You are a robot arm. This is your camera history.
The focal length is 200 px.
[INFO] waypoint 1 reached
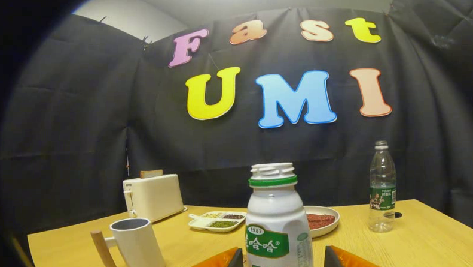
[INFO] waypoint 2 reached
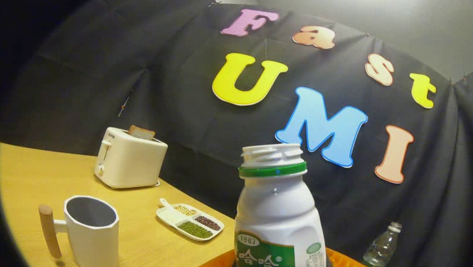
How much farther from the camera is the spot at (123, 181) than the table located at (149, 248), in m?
Approximately 0.35 metres.
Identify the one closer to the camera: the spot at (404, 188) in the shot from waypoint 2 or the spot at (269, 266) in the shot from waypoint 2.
The spot at (269, 266) in the shot from waypoint 2, by the look of it.
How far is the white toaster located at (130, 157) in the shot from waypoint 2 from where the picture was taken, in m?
The white toaster located at (130, 157) in the shot from waypoint 2 sits about 0.72 metres away.
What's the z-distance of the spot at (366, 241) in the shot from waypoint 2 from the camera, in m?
The depth is 0.59 metres.
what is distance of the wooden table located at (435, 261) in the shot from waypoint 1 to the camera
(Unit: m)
The camera is 0.11 metres from the wooden table located at (435, 261) in the shot from waypoint 1.
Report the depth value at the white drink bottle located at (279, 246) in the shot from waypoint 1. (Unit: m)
Somewhere near 0.13 metres.
